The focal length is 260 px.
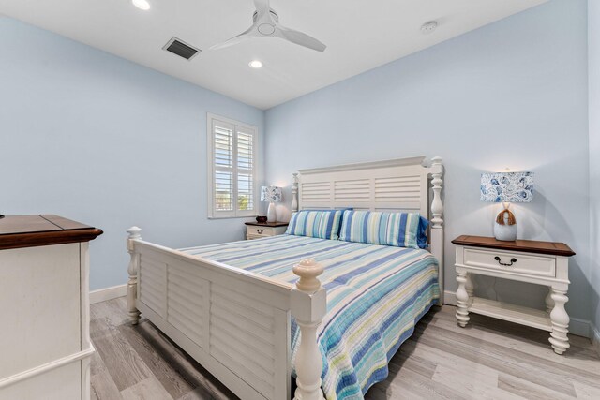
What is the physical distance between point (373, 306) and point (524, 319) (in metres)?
1.46

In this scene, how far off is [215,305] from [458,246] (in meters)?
2.04

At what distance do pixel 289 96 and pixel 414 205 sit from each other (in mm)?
2584

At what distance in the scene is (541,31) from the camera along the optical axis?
7.45 ft

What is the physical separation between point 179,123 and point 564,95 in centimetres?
409

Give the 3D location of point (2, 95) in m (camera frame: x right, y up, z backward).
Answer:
(-2.68, 0.94, -2.32)

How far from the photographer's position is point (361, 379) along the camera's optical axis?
1.20 m

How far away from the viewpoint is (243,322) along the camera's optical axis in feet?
4.16

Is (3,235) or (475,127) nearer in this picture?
(3,235)

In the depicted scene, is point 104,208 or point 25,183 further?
point 104,208

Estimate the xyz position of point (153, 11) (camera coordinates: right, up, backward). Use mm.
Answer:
(-1297, 1665, -2283)

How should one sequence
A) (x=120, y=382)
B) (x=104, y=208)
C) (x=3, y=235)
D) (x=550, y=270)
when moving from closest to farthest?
(x=3, y=235), (x=120, y=382), (x=550, y=270), (x=104, y=208)

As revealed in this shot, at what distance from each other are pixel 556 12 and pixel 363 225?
2482mm

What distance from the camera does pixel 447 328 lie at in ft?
7.24

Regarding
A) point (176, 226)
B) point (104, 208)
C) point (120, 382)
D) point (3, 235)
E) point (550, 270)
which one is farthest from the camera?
point (176, 226)

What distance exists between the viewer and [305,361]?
948mm

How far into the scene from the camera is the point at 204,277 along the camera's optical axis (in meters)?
1.52

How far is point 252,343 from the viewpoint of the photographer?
122 centimetres

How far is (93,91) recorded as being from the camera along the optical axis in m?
2.81

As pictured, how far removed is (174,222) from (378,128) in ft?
9.60

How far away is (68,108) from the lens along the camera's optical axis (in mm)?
2656

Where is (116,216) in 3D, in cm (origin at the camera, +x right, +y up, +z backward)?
(-209, -19, -295)

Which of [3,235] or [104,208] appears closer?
[3,235]
